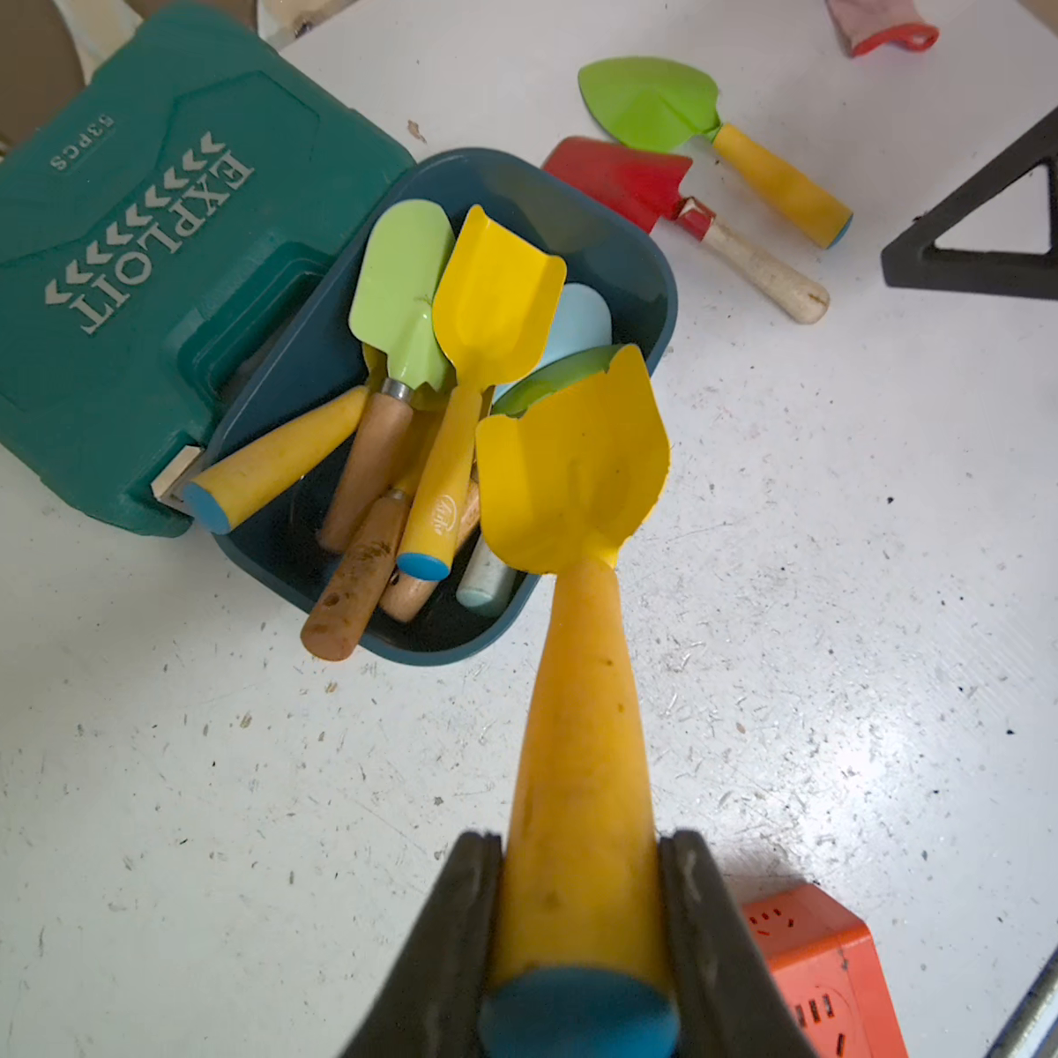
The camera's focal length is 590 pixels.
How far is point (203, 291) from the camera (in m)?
0.302
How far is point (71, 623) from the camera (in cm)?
31.5
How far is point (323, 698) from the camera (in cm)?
31.7
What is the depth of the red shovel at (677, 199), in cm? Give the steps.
Real span ≈ 19.2 cm
Endpoints: (571, 136), (823, 288)
Span in pixels = √((823 - 571)² + (288 - 136)²) = 294 px
Distance = focal length · real span / span in pixels = 590 · 19.2 / 294 = 38.5 cm
